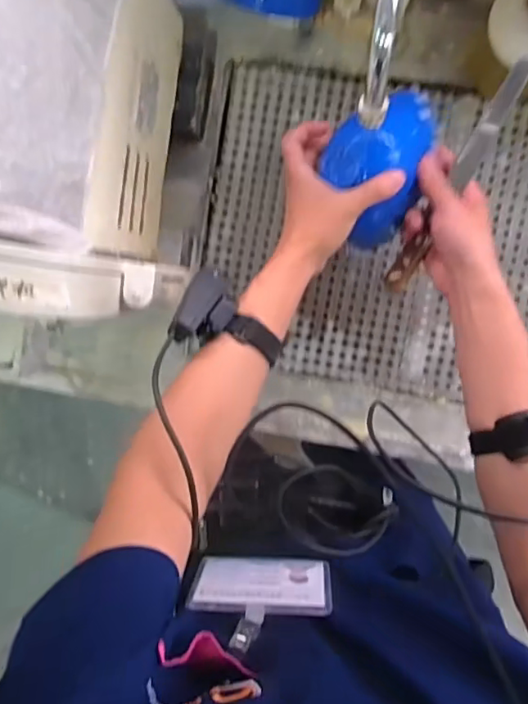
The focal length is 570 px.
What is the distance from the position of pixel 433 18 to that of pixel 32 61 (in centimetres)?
51.1

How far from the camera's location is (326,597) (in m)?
0.415

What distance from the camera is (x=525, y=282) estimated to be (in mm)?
744

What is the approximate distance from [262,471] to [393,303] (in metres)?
0.293

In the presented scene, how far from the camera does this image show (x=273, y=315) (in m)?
0.520

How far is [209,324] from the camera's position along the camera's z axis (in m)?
0.490

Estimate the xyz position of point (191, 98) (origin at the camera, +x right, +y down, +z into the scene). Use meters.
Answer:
(-0.088, -0.308, 0.693)

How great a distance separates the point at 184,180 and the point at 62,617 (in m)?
0.567

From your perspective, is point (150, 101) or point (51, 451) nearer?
point (150, 101)

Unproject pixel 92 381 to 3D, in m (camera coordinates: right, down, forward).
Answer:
(-0.239, 0.040, 0.795)

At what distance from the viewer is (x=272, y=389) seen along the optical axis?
2.535ft

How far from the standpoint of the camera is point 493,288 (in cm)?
50.3

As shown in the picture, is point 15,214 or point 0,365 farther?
point 0,365

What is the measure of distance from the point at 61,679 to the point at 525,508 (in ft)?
1.134

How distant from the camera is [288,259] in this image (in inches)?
20.80

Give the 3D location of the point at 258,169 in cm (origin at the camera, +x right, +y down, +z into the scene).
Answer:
(-0.8, -24.3, 75.8)

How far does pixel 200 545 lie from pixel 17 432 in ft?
3.825

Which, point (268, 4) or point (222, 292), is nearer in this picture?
point (222, 292)

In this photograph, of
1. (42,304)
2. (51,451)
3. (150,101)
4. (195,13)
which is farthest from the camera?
(51,451)

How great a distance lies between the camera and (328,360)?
771mm

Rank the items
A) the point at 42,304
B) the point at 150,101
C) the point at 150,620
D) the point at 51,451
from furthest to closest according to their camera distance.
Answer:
the point at 51,451, the point at 150,101, the point at 42,304, the point at 150,620

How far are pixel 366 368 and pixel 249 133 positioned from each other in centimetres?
35.0

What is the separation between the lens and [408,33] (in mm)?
721
